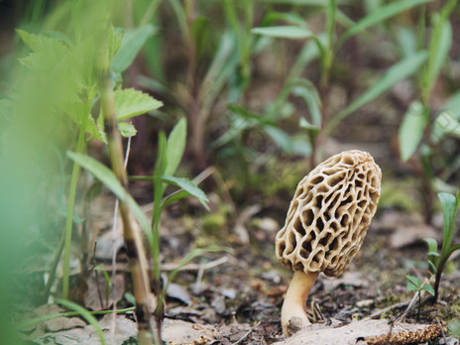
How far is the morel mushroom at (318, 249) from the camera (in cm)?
153.9
